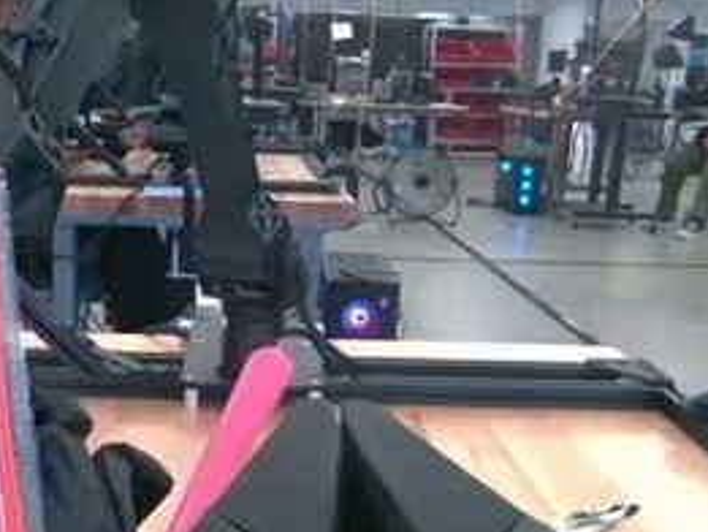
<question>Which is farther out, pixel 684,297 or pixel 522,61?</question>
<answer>Pixel 522,61.</answer>
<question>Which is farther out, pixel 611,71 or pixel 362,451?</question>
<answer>Pixel 611,71.</answer>
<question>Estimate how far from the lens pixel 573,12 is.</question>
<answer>Roughly 446 centimeters.</answer>
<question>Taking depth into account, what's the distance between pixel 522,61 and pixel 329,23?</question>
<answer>Roughly 101 centimeters.</answer>
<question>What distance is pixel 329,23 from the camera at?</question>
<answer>Roughly 420 centimeters.</answer>
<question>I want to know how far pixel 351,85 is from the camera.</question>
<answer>Roughly 429 centimeters.</answer>
